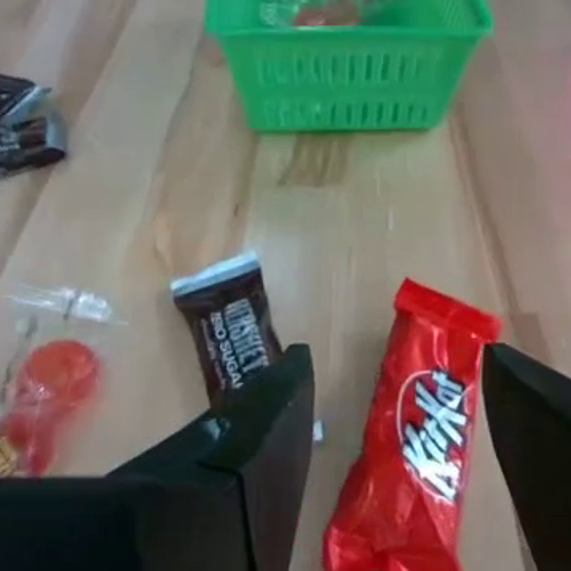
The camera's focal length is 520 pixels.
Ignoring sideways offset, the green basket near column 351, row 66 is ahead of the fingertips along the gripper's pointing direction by thirteen centimetres.
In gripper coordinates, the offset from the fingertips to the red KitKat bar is zero centimetres to the right, three centimetres down and two centimetres forward.
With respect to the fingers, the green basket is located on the left.
